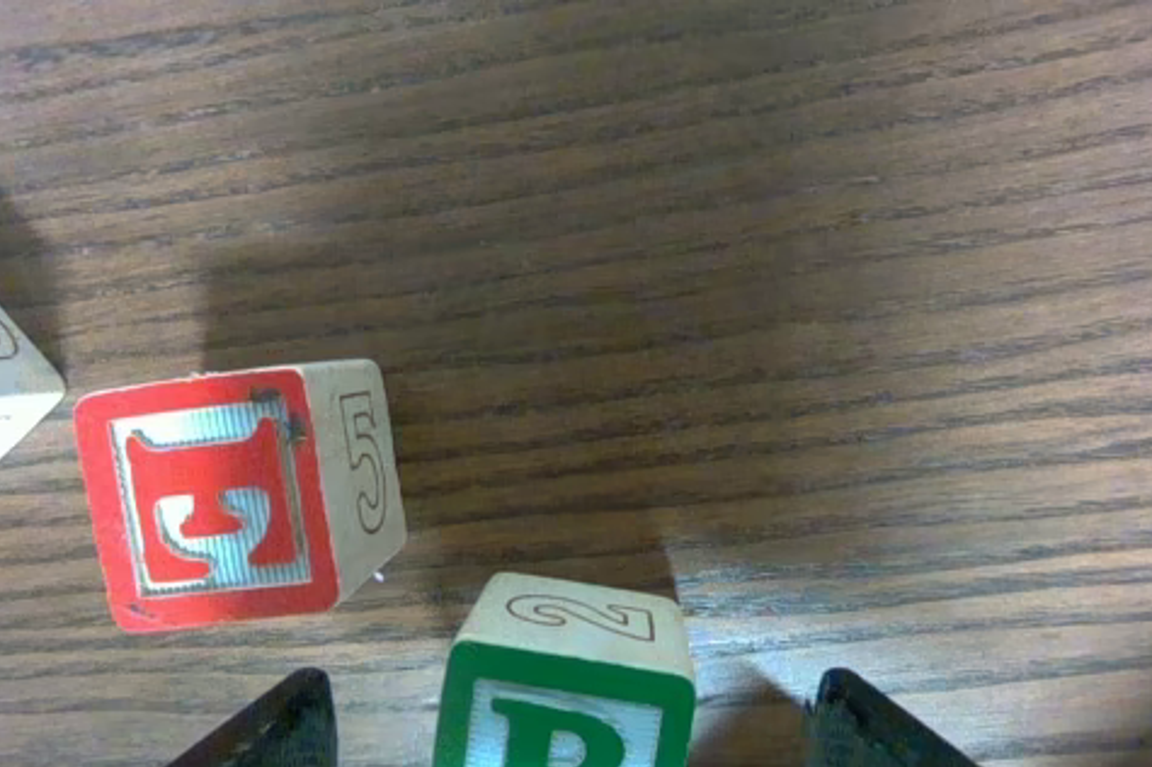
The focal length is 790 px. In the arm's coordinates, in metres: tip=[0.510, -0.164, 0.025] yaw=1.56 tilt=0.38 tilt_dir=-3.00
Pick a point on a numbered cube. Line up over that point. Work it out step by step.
Numbered cube: pixel (566, 702)
Where the gripper would land: (556, 717)
Error right in the image ≈ 0.002 m
Error up in the image ≈ 0.003 m
Image right, in the arm's axes = (cos(yaw), sin(yaw)) = (cos(1.56), sin(1.56)) = (0.011, 1.000)
Image up, in the arm's axes = (-sin(yaw), cos(yaw)) = (-1.000, 0.011)
Move = error right * image right + error up * image up = 0.002 * (0.011, 1.000) + 0.003 * (-1.000, 0.011) = (-0.003, 0.002) m
Goal = tip + move = (0.510, -0.164) + (-0.003, 0.002) = (0.507, -0.162) m
Distance to move = sqrt((-0.003)^2 + 0.002^2) = 0.004 m
Lined up to begin with (within 0.02 m)? 0.004 < 0.02, so yes
